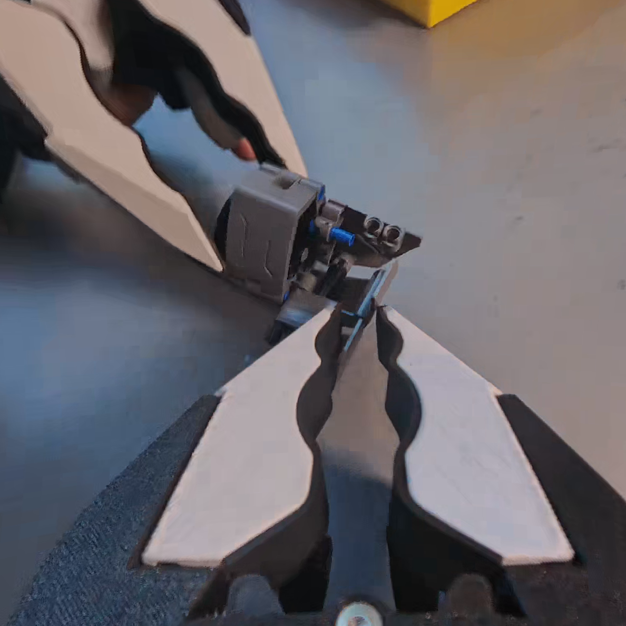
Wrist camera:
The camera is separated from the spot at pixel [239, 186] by 6.0 inches.
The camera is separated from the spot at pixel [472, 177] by 8.5 inches.
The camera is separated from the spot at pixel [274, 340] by 6.5 inches.
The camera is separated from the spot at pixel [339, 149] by 9.6 inches.
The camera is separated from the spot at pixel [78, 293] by 8.9 inches.
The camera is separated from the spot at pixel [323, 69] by 11.2 inches.
